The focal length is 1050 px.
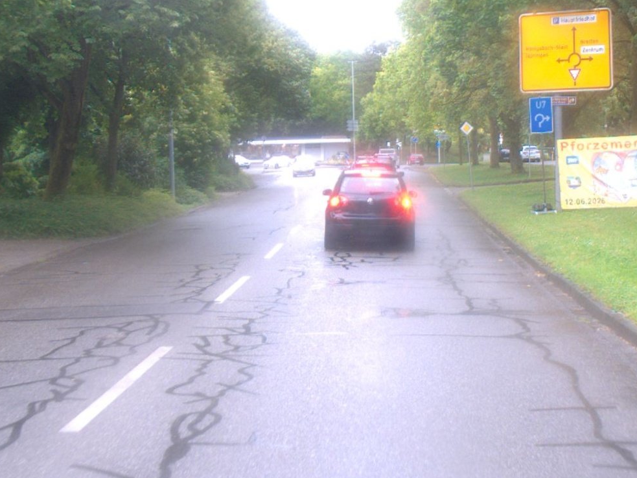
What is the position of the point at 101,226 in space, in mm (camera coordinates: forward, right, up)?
(26130, -5293, 307)

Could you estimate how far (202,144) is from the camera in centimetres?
4405

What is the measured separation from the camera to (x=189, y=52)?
3163cm

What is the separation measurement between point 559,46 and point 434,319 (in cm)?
1775

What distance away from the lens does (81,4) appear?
2041cm

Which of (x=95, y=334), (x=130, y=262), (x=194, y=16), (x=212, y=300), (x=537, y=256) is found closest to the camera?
(x=95, y=334)

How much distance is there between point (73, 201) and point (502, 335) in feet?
70.4

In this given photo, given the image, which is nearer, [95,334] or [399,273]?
[95,334]

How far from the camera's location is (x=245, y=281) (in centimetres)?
1458

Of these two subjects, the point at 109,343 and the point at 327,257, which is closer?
the point at 109,343

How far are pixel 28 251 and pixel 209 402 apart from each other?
1572 centimetres

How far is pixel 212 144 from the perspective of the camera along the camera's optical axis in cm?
4526

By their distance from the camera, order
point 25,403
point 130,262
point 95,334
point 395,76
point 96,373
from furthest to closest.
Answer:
point 395,76 → point 130,262 → point 95,334 → point 96,373 → point 25,403

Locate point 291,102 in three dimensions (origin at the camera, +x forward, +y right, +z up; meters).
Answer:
(63.59, -1.63, 7.90)

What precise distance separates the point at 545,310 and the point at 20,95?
23.1 m

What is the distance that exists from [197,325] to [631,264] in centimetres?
657

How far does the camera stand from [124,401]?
7.15 metres

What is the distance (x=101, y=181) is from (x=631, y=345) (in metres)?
30.4

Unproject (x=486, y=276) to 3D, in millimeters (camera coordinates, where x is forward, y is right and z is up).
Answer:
(15397, 2495, -534)

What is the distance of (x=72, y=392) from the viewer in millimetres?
7619

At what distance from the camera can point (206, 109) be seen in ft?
145

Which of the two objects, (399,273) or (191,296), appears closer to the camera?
(191,296)

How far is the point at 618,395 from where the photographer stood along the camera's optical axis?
734 cm
